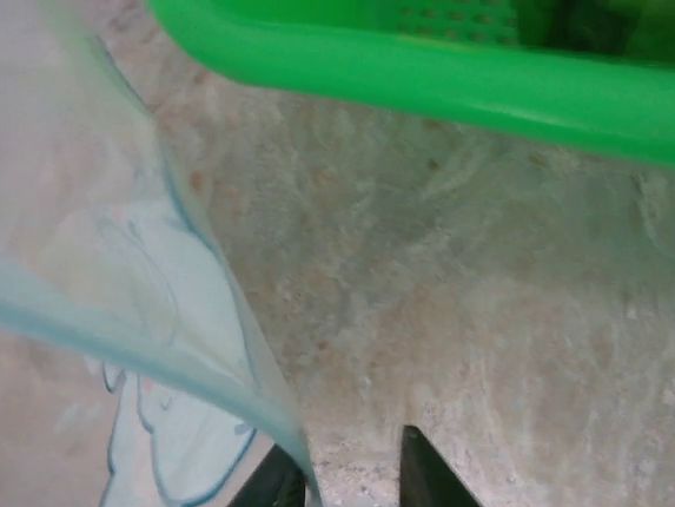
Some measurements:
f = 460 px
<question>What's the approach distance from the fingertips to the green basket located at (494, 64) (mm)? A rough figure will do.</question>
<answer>27 mm along the approach axis.</answer>
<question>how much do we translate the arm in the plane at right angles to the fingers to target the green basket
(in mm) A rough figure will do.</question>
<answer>About 26 mm right and 72 mm up.</answer>
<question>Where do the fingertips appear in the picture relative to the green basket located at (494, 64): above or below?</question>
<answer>The fingertips appear below the green basket located at (494, 64) in the picture.</answer>
